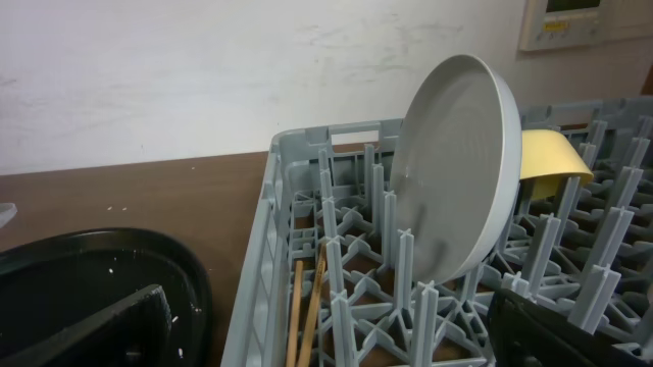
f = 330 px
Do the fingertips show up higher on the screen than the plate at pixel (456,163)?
no
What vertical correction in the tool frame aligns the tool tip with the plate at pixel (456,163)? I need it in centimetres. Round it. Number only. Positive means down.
3
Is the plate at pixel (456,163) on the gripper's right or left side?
right
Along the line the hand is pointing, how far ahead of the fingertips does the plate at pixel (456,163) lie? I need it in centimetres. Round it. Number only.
19
